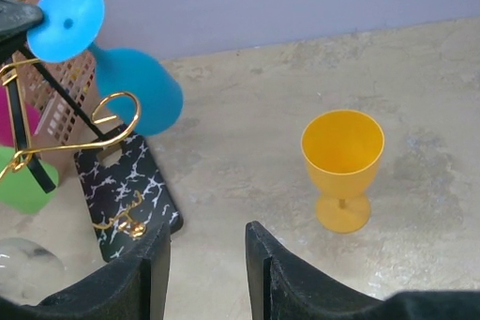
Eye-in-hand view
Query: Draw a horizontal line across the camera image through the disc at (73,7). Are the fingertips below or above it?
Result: below
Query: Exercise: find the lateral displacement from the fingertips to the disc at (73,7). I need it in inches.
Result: left 4.4 in
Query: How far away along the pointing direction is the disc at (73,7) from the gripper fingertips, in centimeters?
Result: roughly 22.6 cm
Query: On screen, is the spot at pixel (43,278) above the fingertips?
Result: no
